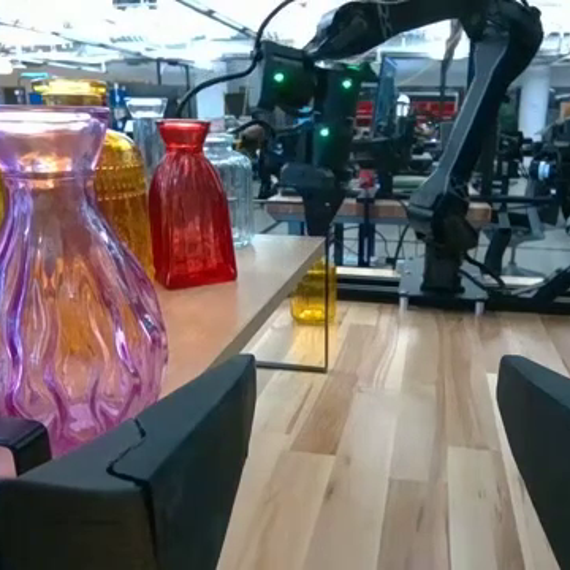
With respect to the yellow vase @ (121, 184), does the pink vase @ (65, 350) appear down or up in the frame?
Down
Would getting the pink vase @ (65, 350) to the yellow vase @ (121, 184) involve moving it closer to the camera or farther from the camera?
Farther
quick one: does the pink vase @ (65, 350) have to move left or right to line up with the gripper?
Right
Which sideways direction should the gripper take to stay clear of the yellow vase @ (121, 184)?
Right
